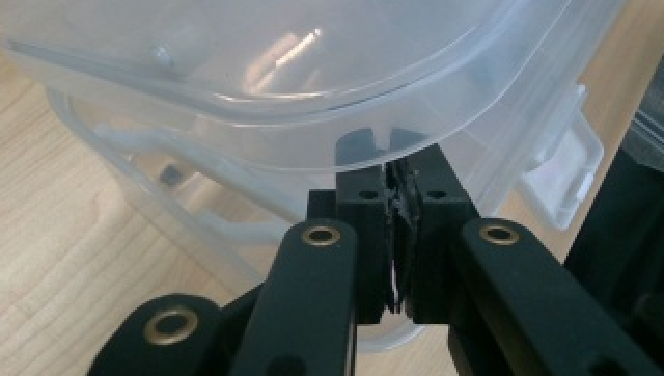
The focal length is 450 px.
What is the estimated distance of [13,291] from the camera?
243mm

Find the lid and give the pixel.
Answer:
[270,28]

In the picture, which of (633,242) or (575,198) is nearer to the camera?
(575,198)

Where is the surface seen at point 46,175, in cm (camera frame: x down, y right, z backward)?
(-0.7, -16.8, -27.0)

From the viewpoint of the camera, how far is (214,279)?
26.3cm

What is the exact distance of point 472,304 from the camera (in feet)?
0.24

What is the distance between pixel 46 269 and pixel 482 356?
0.25 metres

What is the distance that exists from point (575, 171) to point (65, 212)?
0.29 meters

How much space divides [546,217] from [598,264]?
120mm

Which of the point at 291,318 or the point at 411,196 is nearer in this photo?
the point at 291,318

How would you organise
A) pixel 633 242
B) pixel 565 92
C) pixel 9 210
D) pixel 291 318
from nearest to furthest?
pixel 291 318 < pixel 565 92 < pixel 9 210 < pixel 633 242

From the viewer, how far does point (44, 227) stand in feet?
0.85

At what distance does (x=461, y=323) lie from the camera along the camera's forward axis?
7.8cm

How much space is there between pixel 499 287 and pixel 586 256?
1.025 ft

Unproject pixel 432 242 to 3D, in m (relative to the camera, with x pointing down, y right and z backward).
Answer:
(0.010, 0.019, -0.083)

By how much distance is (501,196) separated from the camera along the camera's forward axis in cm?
20.5

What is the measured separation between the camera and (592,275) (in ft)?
1.03

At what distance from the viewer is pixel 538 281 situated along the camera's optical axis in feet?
0.20
